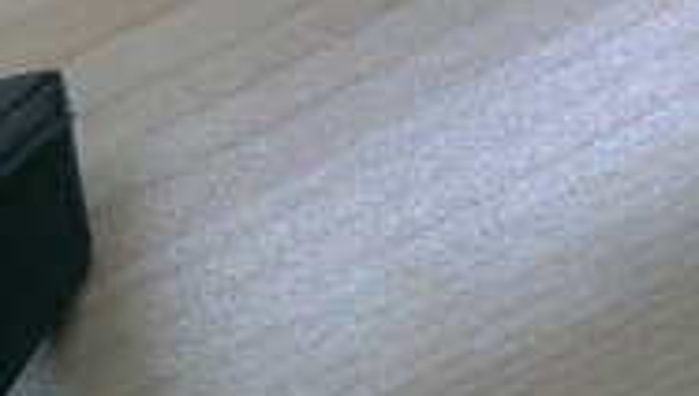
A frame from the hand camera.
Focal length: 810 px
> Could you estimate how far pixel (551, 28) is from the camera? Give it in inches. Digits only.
4.2
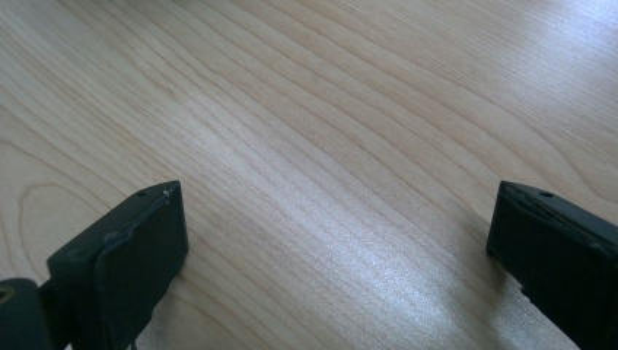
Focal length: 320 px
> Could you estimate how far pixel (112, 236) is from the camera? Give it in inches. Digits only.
2.3
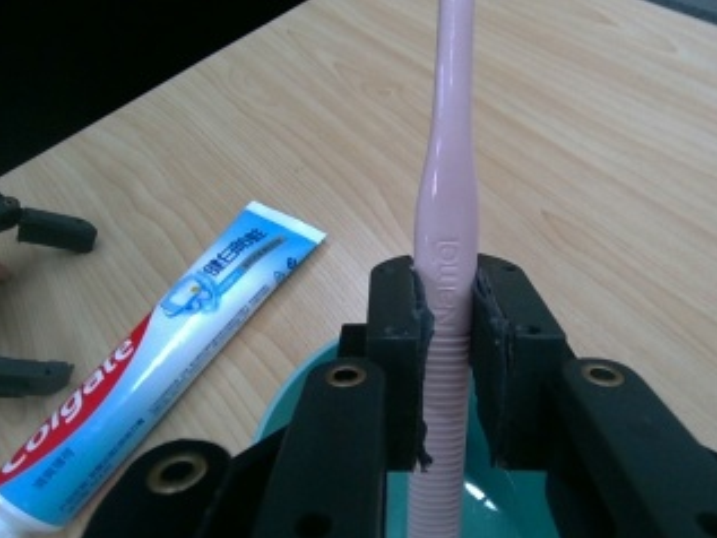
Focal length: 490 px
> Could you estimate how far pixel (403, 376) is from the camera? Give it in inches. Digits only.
3.0
